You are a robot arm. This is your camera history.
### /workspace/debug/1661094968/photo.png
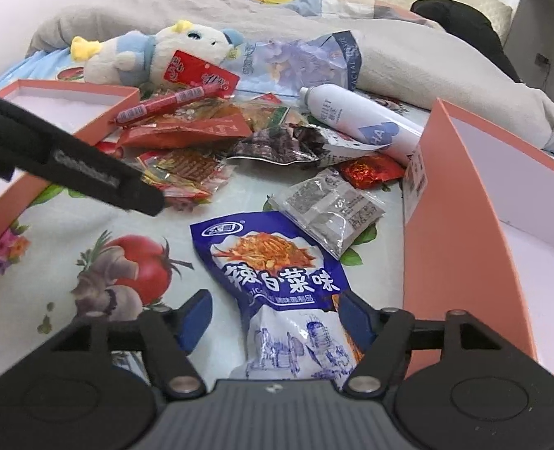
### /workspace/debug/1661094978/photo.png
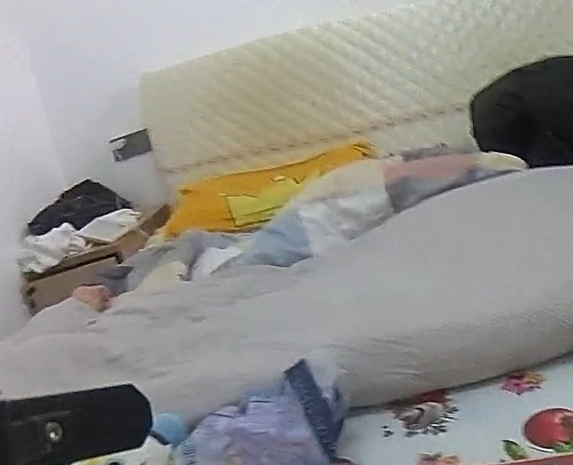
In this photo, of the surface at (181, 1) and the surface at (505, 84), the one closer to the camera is the surface at (505, 84).
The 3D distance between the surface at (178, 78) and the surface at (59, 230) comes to 64.9 centimetres.
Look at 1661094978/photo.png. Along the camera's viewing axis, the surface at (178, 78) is 217.2 centimetres out.
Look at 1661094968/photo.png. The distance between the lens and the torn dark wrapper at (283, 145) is 30.6 centimetres.
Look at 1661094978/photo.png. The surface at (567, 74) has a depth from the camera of 121.7 centimetres.
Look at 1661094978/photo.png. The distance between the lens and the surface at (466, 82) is 194.9 centimetres.
